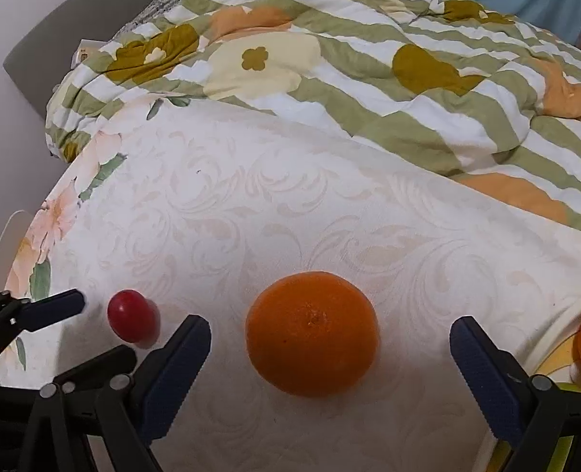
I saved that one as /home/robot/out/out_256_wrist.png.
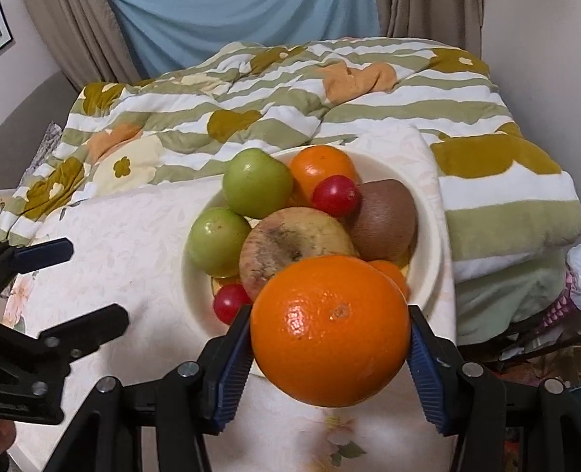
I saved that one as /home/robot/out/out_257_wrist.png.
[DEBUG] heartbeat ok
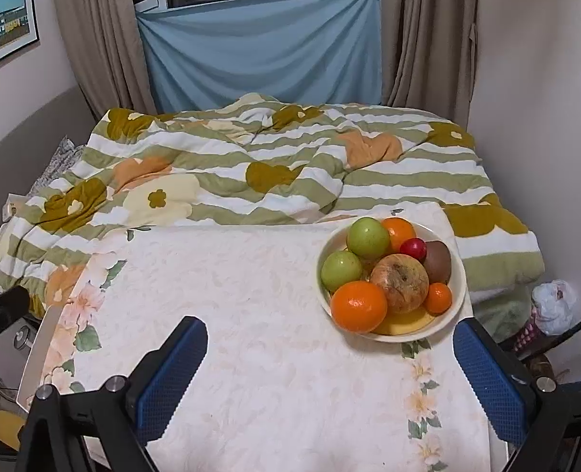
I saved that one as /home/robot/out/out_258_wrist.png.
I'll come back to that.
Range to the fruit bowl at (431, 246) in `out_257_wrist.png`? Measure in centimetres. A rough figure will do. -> about 18 centimetres
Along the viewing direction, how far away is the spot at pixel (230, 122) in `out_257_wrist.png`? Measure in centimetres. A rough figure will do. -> about 69 centimetres
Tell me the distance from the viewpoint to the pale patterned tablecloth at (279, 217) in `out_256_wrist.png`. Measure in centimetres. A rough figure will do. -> about 18 centimetres
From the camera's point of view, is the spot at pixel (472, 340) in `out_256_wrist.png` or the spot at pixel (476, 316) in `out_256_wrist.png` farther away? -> the spot at pixel (476, 316) in `out_256_wrist.png`
